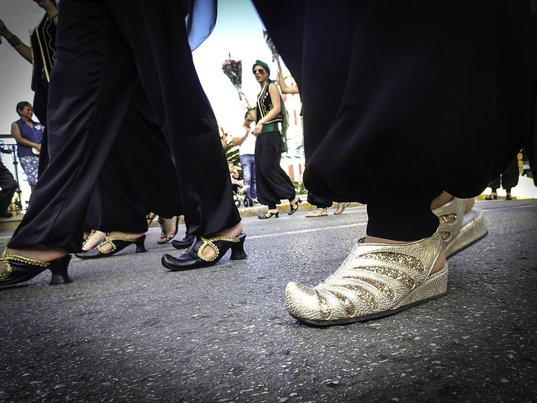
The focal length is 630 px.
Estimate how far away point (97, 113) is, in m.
1.562
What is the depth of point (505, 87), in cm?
108.8
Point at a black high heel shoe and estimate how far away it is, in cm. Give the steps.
Position in the image: (198, 257)
Endpoints: (162, 265), (244, 243)
Size in the image = √((244 - 162)² + (265 - 243)²) = 85 px
Physical size ≈ 21.7 cm
Depth = focal length × physical size / size in the image = 630 × 21.7 / 85 = 160.8 cm
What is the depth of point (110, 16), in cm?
158.4
